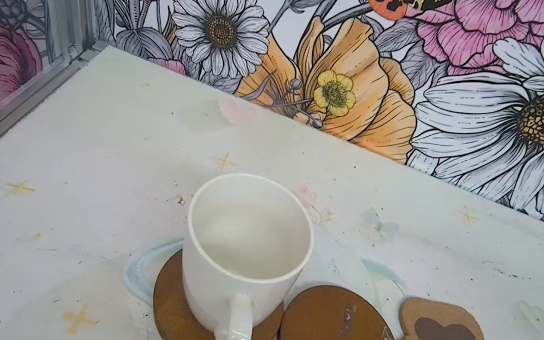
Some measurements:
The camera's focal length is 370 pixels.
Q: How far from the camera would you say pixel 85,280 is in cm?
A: 29.6 cm.
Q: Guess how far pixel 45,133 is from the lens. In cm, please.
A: 39.2 cm.
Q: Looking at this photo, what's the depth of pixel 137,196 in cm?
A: 36.8 cm.
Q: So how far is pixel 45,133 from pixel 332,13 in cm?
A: 34.1 cm.
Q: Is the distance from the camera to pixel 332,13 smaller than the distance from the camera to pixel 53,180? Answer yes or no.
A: No.
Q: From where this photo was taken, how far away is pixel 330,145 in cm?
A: 51.6 cm.
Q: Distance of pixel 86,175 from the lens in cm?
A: 37.0 cm.
